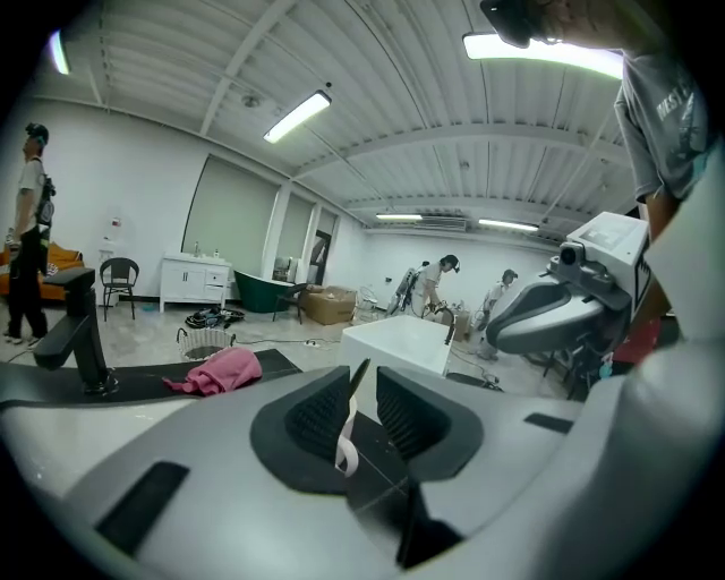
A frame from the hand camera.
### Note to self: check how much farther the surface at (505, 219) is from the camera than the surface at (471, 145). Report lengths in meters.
The extra depth of the surface at (505, 219) over the surface at (471, 145) is 1.37 m.

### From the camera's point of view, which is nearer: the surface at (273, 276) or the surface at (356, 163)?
Of the surface at (273, 276) and the surface at (356, 163), the one in front from the camera's view is the surface at (356, 163).

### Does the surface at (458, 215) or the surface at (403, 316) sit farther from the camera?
Between the surface at (403, 316) and the surface at (458, 215), the one that lies farther from the camera is the surface at (458, 215).

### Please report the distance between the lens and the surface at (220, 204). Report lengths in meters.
From where the picture was taken, the surface at (220, 204) is about 2.34 m away.

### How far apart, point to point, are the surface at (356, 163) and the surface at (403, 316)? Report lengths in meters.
The segment joining the surface at (356, 163) and the surface at (403, 316) has a length of 2.73 m.

